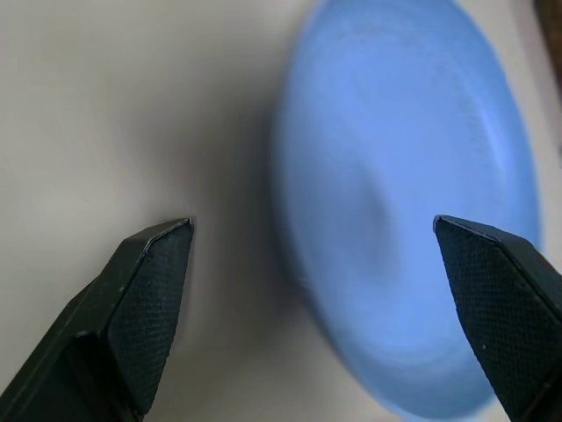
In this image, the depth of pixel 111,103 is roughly 9.8 centimeters.
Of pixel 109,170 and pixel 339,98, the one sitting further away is pixel 339,98.
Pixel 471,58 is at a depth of 19.7 centimeters.
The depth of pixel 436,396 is 13.4 centimeters.
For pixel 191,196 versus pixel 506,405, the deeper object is pixel 191,196.
